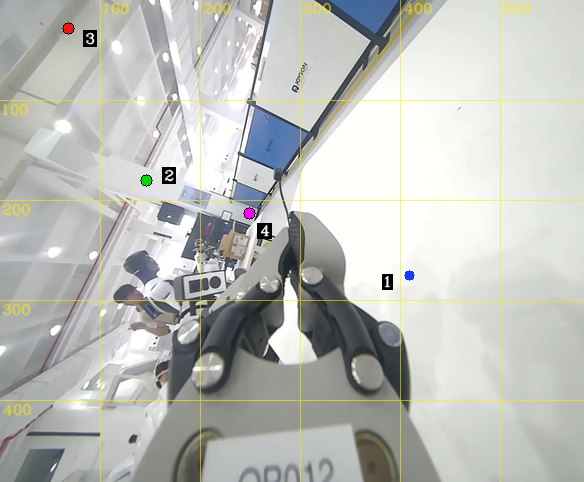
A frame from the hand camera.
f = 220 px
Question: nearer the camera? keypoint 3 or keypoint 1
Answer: Keypoint 1.

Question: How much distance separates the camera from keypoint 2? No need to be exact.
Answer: 17 feet.

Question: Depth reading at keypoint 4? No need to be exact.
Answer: 20 feet.

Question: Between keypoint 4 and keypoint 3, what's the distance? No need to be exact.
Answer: 19 feet.

